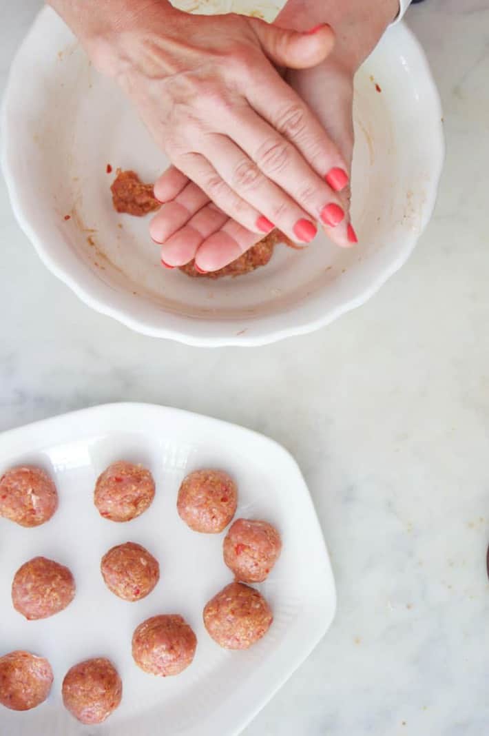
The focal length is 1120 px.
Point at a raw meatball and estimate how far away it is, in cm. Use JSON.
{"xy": [237, 617], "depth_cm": 60.5}
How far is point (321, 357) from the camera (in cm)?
64.8
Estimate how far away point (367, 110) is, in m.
0.611
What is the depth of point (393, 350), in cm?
64.9
